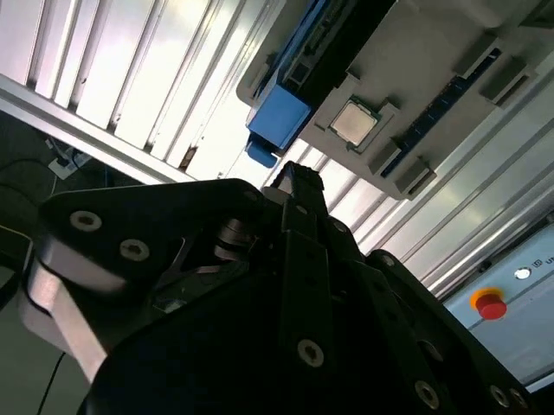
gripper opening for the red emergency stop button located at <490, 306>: 1.1 inches
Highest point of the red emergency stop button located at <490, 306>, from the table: 2.1 inches
